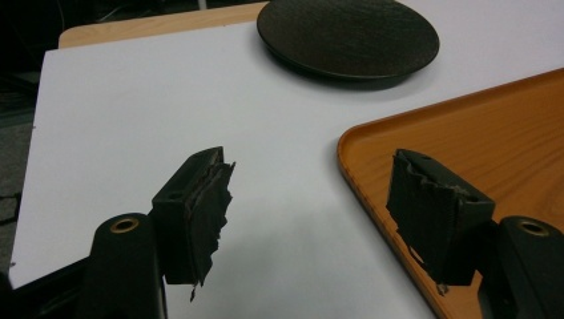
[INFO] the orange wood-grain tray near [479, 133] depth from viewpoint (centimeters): 26
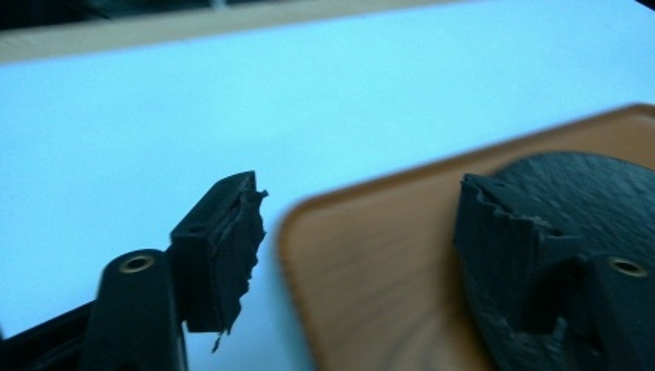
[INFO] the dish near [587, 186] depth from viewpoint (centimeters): 24
